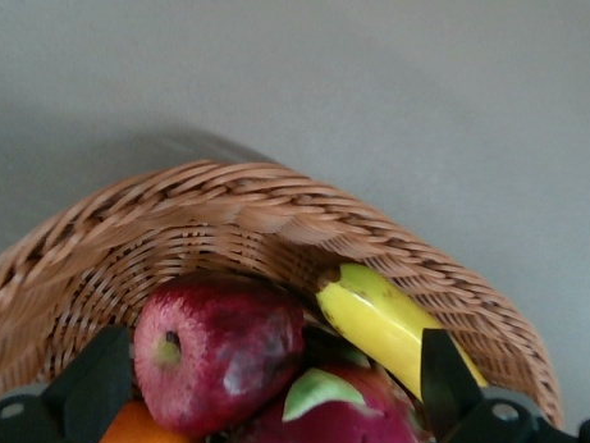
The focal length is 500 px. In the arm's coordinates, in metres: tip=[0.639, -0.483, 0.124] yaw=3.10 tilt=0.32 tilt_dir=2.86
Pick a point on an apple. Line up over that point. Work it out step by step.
Apple: at (218, 336)
Where the gripper would land: (233, 272)
Gap right in the picture ≈ -0.012 m
Gap up in the picture ≈ -0.017 m
Picture right, in the arm's axes = (cos(yaw), sin(yaw)) = (cos(3.10), sin(3.10)) = (-0.999, 0.042)
Picture up, in the arm's axes = (-sin(yaw), cos(yaw)) = (-0.042, -0.999)
Move = gap right × picture right + gap up × picture up = -0.012 × (-0.999, 0.042) + (-0.017) × (-0.042, -0.999) = (0.013, 0.016) m
Goal = tip + move = (0.639, -0.483) + (0.013, 0.016) = (0.652, -0.467) m
Distance to move = √(0.013² + 0.016²) = 0.021 m
Lined up already (within 0.02 m)? 0.021 ≥ 0.02, so no
